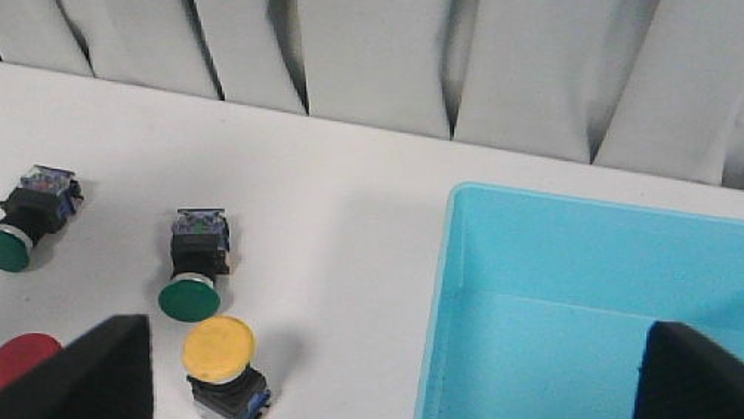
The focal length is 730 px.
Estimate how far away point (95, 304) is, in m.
0.496
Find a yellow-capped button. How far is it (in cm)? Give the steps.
Location: (219, 344)
Edge pixels: (195, 326), (240, 371)
Apparent size = √((240 - 195)² + (371 - 326)²) = 64 px
Real size ≈ 3.6 cm
Distance = focal length · real size / apparent size = 730 · 3.6 / 64 = 41.1 cm
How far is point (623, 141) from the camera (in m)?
0.574
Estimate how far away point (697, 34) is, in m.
0.474
